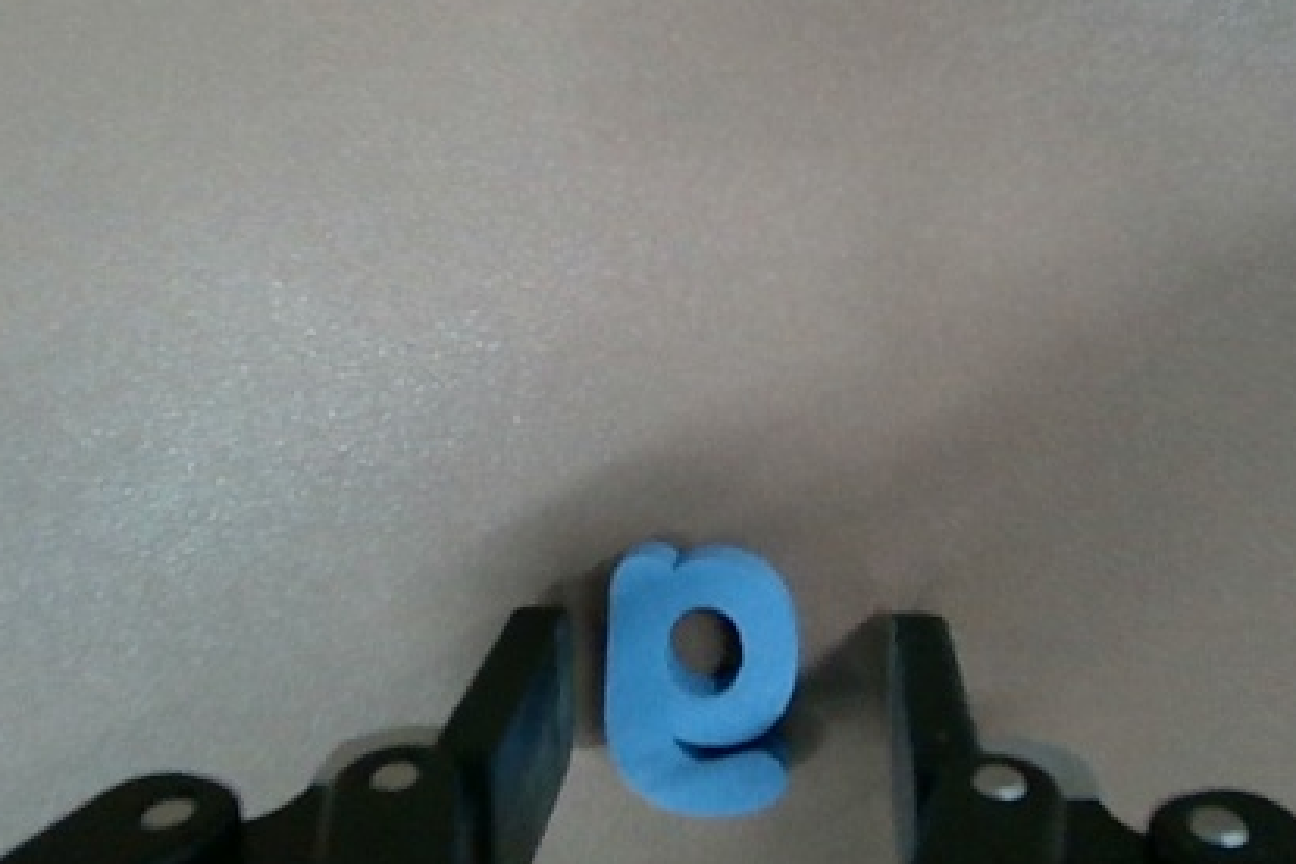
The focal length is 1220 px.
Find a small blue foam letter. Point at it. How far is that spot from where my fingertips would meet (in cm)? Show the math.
Where the fingertips would meet: at (725, 712), depth ≈ 16.4 cm
Small blue foam letter: at (690, 740), depth ≈ 15.2 cm
Forward = object depth − fingertip depth = 15.2 − 16.4 = -1.2 cm
Right of the fingertips ≈ -0.4 cm
Down from the fingertips ≈ -0.1 cm
Total distance = √(forward² + right² + down²) = √((-1.2)² + (-0.4)² + (-0.1)²) = 1.3 cm
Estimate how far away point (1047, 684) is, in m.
0.158
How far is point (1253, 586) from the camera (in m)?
0.156
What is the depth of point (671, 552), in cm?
15.5
